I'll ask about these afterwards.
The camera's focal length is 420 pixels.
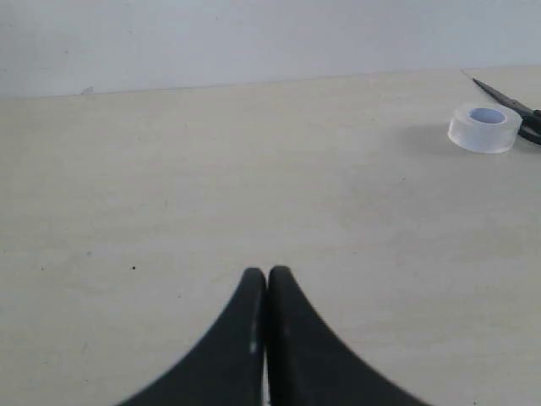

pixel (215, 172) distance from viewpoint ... 47.8 cm
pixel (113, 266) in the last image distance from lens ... 36.4 cm
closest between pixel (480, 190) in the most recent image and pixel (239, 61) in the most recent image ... pixel (480, 190) in the most recent image
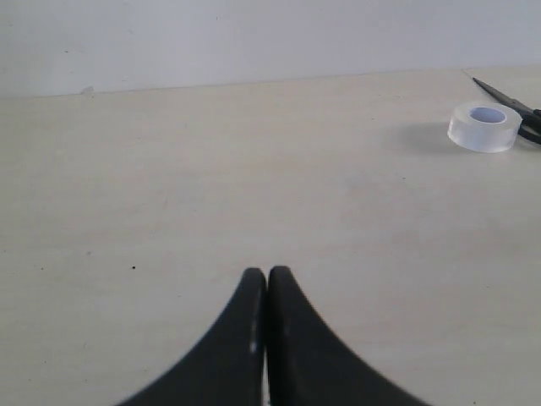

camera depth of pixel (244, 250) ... 37.4 cm
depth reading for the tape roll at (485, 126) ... 47.1 cm
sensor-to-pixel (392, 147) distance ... 50.6 cm
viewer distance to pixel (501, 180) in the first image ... 44.6 cm
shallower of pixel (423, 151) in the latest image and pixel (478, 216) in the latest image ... pixel (478, 216) in the latest image
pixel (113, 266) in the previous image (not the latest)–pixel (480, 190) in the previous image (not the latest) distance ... 36.6 cm
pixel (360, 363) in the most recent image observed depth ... 7.3 cm
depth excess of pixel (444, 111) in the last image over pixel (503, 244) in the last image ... 21.1 cm
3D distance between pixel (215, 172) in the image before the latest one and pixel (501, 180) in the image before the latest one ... 31.0 cm
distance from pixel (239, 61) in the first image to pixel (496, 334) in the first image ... 51.1 cm
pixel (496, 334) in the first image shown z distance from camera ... 29.8 cm
